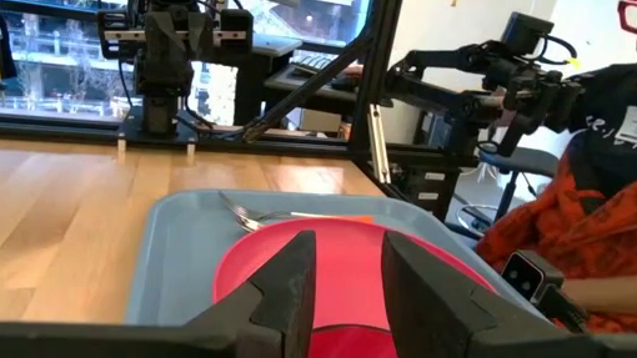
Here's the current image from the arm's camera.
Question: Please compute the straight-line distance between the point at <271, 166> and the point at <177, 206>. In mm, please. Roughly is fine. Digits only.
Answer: 240

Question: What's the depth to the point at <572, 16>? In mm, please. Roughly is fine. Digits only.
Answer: 3187

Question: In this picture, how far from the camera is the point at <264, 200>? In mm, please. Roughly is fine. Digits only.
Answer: 520

